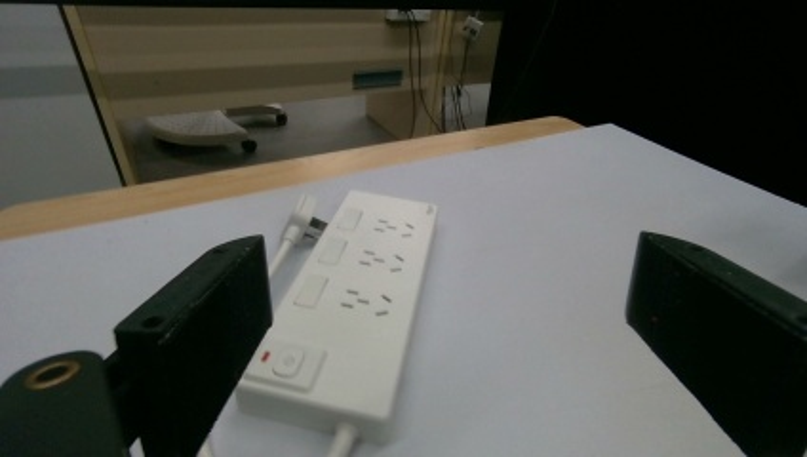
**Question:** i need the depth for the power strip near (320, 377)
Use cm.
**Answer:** 22.5 cm

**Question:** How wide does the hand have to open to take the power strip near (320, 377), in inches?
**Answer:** 3.4 in

